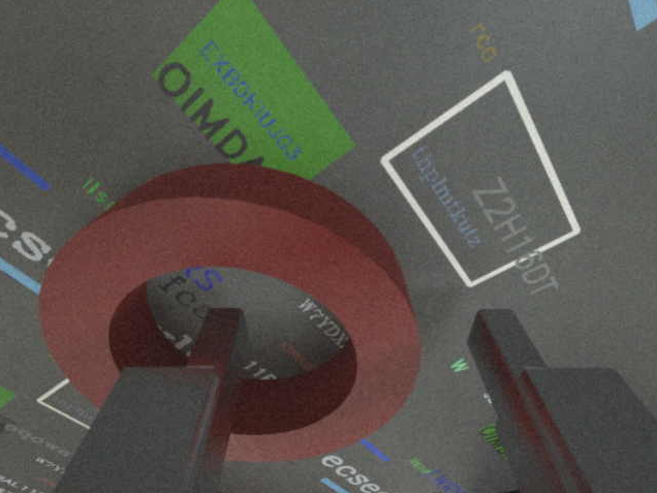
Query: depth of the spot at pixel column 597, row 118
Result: 89 mm
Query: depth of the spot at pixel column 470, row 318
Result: 126 mm
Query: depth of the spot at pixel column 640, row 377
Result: 140 mm
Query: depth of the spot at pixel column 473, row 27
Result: 79 mm
